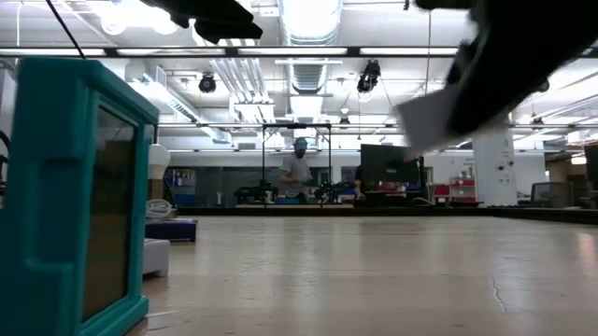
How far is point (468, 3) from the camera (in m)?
0.22
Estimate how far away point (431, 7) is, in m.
0.23
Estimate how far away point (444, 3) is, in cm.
22.6
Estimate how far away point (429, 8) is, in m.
0.23
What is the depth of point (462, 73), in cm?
27.9
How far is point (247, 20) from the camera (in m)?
0.32
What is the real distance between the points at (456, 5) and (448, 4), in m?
0.006
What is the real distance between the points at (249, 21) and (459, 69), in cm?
21.0
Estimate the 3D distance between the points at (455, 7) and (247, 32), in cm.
23.7
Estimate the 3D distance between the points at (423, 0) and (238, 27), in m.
0.23
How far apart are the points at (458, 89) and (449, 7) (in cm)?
7.7
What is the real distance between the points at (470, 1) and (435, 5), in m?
0.02
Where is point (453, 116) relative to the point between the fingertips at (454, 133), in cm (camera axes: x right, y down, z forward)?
-0.4, -1.0, -0.7
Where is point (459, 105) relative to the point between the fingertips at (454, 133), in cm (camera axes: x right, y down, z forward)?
-0.2, -1.6, -1.0
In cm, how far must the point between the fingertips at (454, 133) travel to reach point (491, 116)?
2.2
